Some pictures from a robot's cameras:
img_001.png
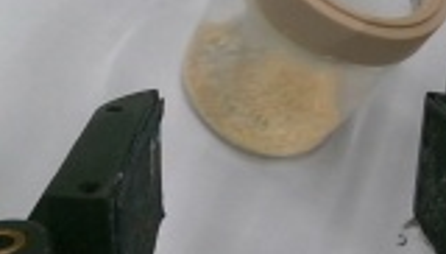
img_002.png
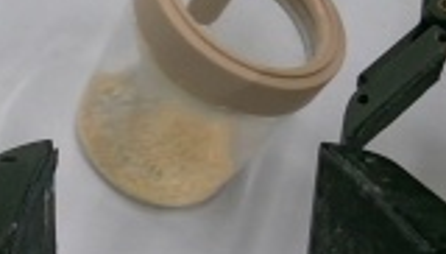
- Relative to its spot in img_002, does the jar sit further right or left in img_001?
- Right
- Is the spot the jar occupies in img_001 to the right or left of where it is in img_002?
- Right
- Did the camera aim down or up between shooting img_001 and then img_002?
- Up
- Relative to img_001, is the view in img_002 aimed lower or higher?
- Higher
